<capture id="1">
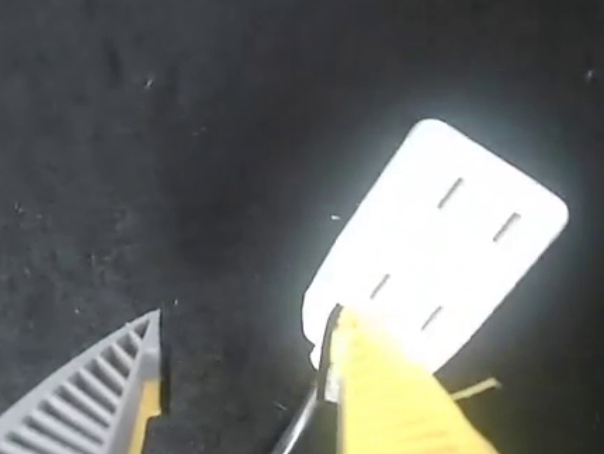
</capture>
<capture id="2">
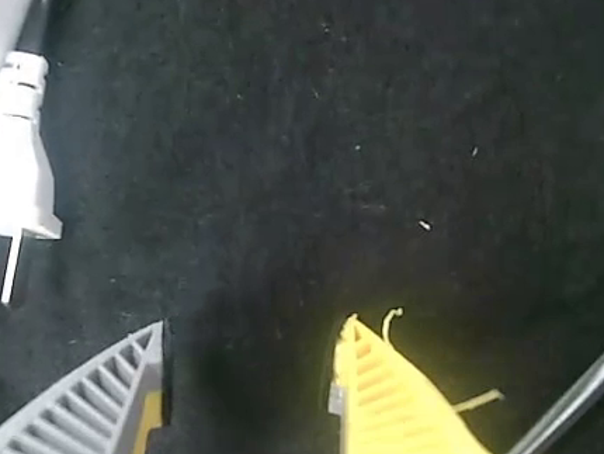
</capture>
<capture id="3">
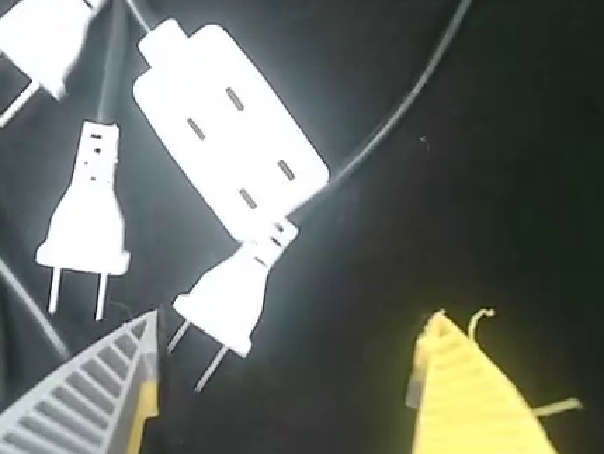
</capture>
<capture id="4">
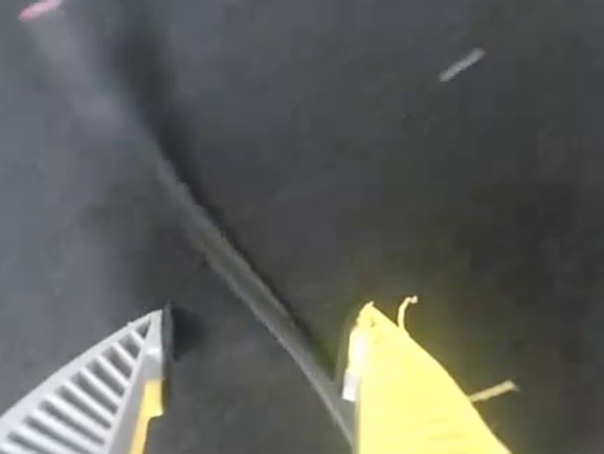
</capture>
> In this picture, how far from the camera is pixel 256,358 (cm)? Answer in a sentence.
The depth is 11.9 cm.
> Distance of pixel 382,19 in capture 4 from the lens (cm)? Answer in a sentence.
Pixel 382,19 in capture 4 sits about 9.6 cm away.
